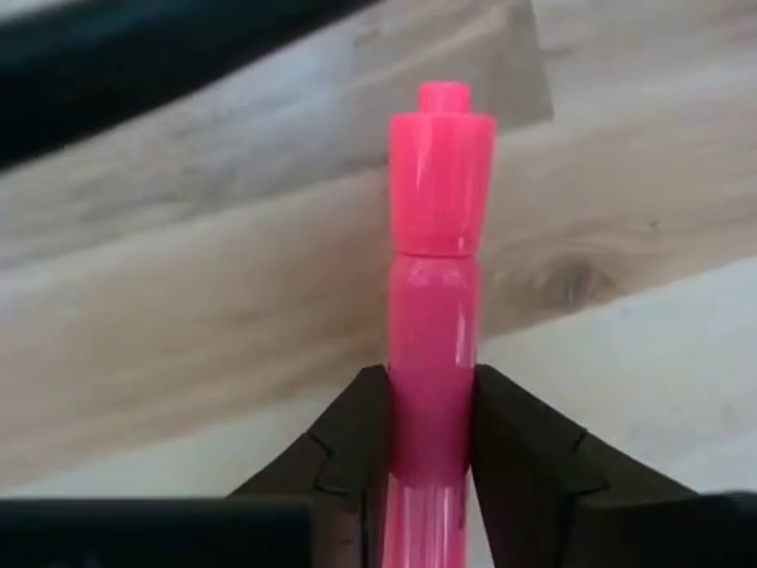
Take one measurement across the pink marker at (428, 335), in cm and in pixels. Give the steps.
Physical size ≈ 1.5 cm
Opposite edges: (388, 335), (475, 337)
Apparent size = √((475 - 388)² + (337 - 335)²) = 87 px
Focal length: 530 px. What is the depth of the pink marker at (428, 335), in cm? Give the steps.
Depth = focal length · physical size / apparent size = 530 · 1.5 / 87 = 9.1 cm
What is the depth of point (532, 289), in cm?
12.2
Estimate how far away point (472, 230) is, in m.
0.092
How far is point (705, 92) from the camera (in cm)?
11.9
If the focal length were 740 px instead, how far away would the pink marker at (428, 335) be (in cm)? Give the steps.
Depth = focal length · physical size / apparent size = 740 · 1.5 / 87 = 12.8 cm
